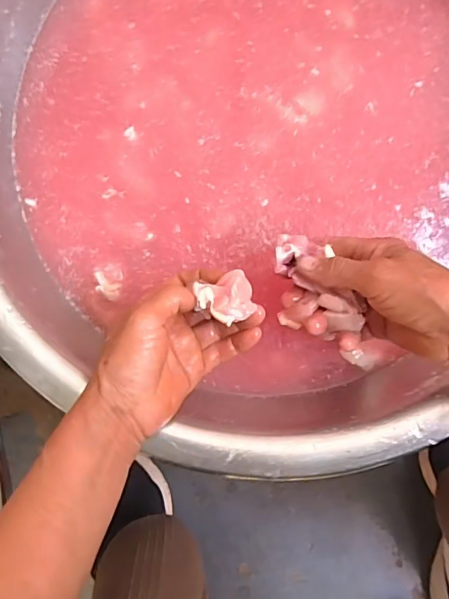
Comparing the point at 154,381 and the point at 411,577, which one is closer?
the point at 154,381

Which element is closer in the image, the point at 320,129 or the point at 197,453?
the point at 197,453

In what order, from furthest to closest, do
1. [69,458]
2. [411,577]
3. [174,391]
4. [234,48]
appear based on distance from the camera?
[411,577], [234,48], [174,391], [69,458]

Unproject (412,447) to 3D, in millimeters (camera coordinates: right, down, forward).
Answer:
(136, 107, 336)

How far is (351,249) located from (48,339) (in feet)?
0.76

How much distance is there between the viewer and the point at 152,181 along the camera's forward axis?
40.5 cm

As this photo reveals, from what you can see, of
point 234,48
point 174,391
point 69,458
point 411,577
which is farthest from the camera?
point 411,577

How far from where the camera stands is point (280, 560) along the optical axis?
50.1 centimetres

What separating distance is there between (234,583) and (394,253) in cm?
39.9

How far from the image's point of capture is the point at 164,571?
0.33 meters

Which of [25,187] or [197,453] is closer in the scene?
[197,453]

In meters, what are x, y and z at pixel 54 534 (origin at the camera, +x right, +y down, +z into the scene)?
(-0.095, 0.132, 0.260)

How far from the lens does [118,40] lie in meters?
0.40

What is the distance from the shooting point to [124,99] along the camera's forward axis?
40.1 centimetres

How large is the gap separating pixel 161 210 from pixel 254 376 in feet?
0.55

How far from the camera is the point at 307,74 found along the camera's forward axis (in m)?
0.40

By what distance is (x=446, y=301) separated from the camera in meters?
0.28

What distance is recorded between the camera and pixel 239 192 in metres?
0.41

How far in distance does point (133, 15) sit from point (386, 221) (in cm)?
28.2

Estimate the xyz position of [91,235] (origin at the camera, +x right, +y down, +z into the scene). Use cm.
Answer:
(-11.6, -5.6, 40.4)

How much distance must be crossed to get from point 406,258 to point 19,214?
12.28 inches

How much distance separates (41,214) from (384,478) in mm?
440

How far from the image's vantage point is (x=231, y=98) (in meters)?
0.40
